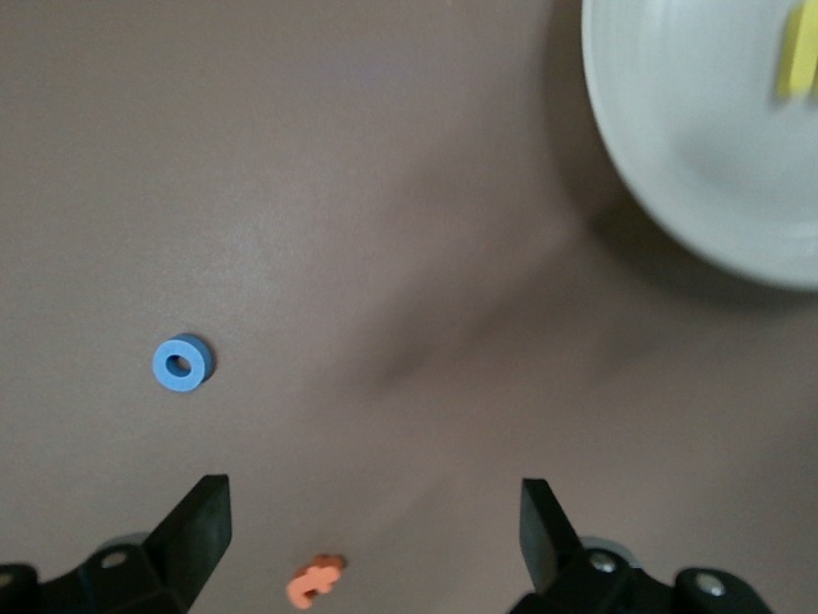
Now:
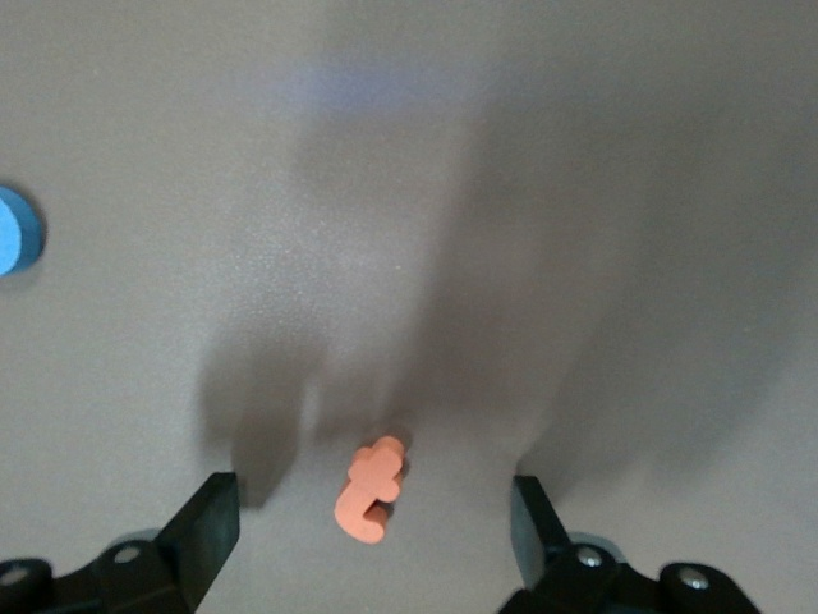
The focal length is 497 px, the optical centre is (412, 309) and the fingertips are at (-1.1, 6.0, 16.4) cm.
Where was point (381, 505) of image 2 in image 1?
[315, 593]
